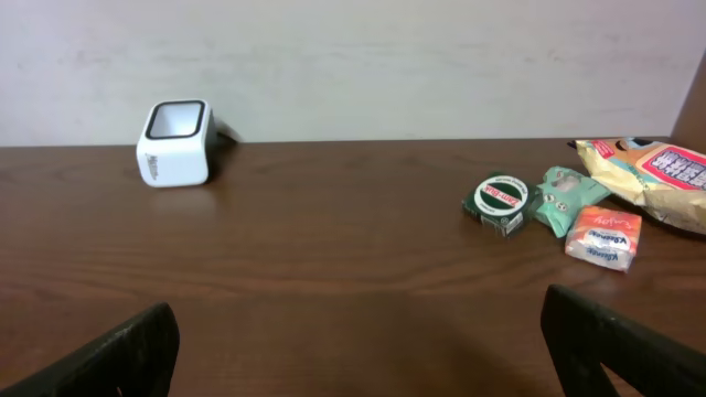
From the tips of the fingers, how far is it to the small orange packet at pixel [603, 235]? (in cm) 34.6 centimeters.
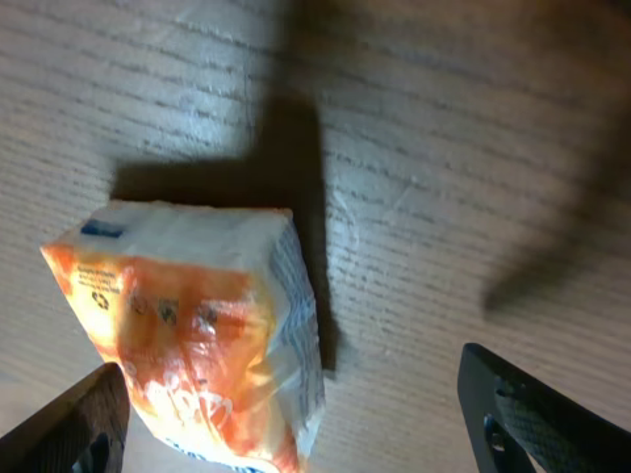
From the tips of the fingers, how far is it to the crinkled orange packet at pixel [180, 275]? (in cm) 3.5 centimeters.
